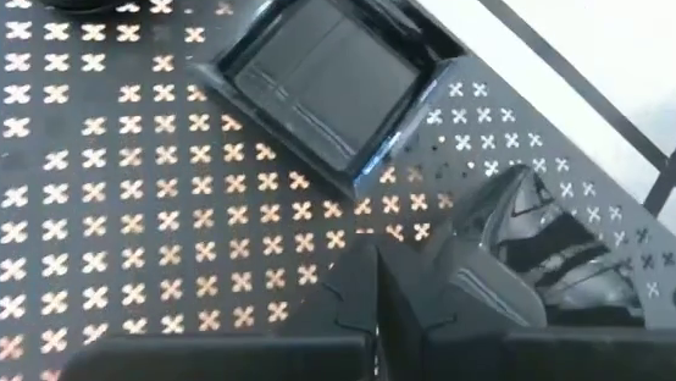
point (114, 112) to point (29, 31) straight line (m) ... 0.04
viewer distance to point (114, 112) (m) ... 0.13
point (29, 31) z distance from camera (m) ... 0.13
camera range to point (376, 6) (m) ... 0.13
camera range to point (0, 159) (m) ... 0.12
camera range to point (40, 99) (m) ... 0.13
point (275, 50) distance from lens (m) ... 0.13
